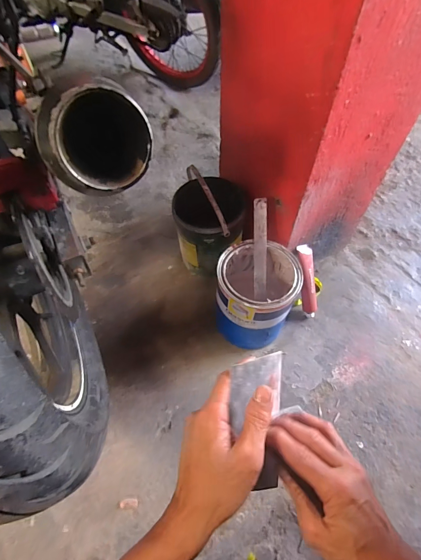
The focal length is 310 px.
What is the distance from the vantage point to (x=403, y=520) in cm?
55.6

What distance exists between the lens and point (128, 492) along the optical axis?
1.912 feet

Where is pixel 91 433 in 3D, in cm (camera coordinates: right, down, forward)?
(-13.5, 17.5, 35.2)

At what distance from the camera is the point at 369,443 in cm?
62.6

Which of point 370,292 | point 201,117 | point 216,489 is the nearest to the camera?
point 216,489

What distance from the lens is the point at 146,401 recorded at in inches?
26.58

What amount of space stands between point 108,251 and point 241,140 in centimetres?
49.3

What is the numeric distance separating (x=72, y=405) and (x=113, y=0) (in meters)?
1.50

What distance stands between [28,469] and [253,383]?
0.21 meters

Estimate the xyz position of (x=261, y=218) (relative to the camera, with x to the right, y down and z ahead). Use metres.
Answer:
(0.104, -0.127, 0.636)

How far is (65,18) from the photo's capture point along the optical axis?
1470 millimetres

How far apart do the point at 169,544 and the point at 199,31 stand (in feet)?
5.46

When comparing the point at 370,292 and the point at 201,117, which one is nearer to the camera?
the point at 370,292

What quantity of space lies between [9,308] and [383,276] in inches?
35.29

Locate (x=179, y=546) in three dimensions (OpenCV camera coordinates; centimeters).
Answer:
(-2.4, 20.9, 24.2)

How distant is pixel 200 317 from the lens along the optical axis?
2.574 ft

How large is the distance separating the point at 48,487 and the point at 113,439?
1.250 feet

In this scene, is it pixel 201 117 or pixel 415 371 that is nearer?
pixel 415 371

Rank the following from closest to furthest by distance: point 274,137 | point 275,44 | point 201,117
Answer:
point 275,44
point 274,137
point 201,117

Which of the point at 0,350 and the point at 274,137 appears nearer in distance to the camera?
the point at 0,350

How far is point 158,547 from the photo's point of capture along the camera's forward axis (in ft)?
0.81

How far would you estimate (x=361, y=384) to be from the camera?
27.28 inches

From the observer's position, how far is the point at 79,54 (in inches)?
64.42
